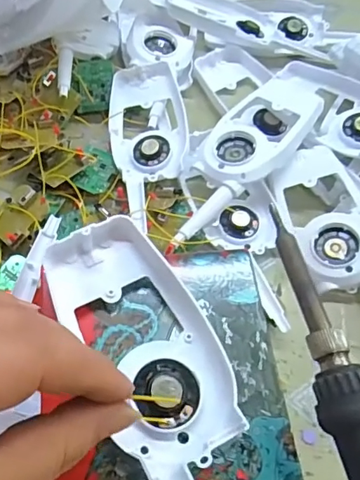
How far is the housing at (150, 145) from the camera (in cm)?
37.7
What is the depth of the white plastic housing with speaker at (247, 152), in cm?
37.0
